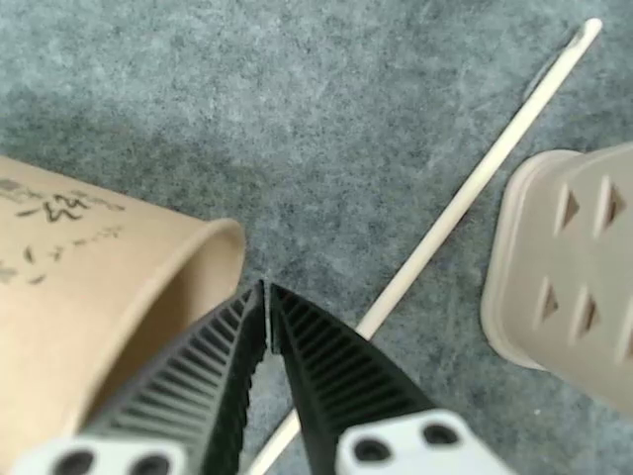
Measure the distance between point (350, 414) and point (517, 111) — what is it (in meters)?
0.12

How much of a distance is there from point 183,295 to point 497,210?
0.361 feet

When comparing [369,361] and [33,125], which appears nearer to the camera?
[369,361]

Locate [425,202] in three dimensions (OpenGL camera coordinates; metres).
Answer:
(0.037, 0.013, -0.152)

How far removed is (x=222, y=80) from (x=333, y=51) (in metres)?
0.04

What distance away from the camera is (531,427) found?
16.1 centimetres

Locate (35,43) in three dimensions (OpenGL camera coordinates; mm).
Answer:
(-89, 63, -142)

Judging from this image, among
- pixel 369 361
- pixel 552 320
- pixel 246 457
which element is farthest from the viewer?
pixel 246 457

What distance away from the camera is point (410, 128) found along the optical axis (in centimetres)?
15.0

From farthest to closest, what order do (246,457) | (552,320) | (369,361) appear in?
(246,457) > (552,320) > (369,361)

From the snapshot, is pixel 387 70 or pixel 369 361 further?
pixel 387 70

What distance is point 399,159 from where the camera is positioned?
15.1 cm

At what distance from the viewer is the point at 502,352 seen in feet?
0.52

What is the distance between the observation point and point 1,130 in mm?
143

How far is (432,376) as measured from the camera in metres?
0.16

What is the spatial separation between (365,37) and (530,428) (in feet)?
0.49

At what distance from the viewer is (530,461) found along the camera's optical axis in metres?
0.16

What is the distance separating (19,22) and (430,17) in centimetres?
13.3

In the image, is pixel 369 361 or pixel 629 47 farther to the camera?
pixel 629 47

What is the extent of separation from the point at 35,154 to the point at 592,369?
173 millimetres

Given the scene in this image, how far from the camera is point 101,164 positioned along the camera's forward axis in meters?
0.15

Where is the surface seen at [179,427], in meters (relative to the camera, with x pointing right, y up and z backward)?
(-0.024, -0.033, -0.079)

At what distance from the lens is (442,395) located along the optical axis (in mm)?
158
